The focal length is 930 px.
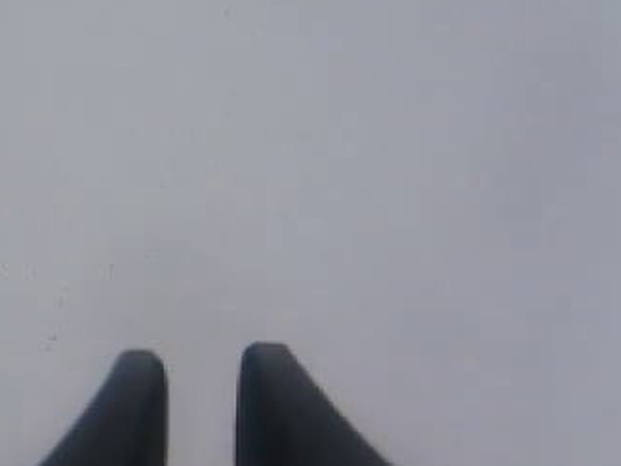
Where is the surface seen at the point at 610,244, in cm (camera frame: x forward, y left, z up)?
(86.6, -26.1, -0.9)

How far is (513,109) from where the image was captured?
2.648 ft

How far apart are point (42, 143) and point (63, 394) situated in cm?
19.9

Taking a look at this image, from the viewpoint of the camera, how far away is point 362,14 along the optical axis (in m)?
0.735

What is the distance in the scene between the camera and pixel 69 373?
720 millimetres

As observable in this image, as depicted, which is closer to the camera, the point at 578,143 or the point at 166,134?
the point at 166,134

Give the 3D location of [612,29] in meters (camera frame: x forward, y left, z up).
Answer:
(0.775, -0.236, 0.162)

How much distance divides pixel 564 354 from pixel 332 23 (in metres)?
0.372

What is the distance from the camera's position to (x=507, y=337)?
0.853 metres

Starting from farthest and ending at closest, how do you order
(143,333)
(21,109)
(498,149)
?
1. (498,149)
2. (143,333)
3. (21,109)

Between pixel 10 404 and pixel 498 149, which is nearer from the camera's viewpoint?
pixel 10 404

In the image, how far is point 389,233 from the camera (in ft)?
2.600

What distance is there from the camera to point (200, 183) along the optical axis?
0.726 metres

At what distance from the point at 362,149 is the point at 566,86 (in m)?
0.185

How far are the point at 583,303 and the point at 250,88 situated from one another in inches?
14.41

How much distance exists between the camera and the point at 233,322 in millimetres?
760

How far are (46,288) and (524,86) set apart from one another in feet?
1.394

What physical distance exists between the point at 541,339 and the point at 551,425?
0.083m

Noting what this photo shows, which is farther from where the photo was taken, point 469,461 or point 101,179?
point 469,461

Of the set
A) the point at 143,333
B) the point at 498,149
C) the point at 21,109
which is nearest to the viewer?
the point at 21,109

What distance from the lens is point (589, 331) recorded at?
880 mm

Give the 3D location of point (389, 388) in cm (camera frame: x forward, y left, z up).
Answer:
(82.3, -6.7, -13.4)

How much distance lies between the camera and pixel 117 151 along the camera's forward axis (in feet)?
2.289
